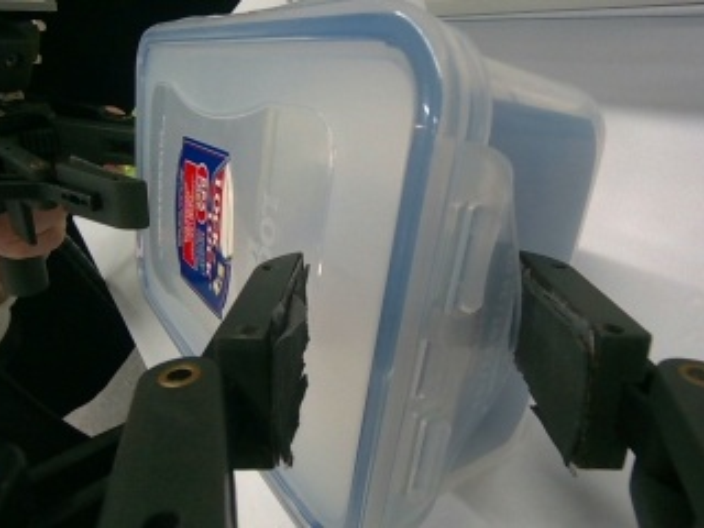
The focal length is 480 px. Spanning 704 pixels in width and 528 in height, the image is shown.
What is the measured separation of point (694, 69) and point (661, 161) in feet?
0.13

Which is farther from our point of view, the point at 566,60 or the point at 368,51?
the point at 566,60

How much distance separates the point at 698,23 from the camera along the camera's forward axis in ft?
0.59

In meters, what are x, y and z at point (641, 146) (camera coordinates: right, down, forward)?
(0.107, -0.044, 0.172)

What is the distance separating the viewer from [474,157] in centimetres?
7.8

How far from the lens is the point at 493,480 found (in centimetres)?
14.9

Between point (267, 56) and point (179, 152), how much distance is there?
9.6 cm

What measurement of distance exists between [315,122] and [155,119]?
0.498ft

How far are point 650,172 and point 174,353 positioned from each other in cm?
26.7

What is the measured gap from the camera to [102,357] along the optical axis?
133.1cm

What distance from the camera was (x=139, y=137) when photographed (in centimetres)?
24.4

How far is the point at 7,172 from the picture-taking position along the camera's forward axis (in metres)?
0.22

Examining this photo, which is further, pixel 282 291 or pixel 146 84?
pixel 146 84

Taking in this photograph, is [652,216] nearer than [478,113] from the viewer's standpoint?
No

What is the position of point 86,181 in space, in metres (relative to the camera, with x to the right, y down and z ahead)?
(-0.114, -0.036, 0.209)

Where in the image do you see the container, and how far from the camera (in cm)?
(344,166), 9.8 cm

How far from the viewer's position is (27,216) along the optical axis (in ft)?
0.73

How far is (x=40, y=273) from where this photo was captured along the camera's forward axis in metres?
0.29
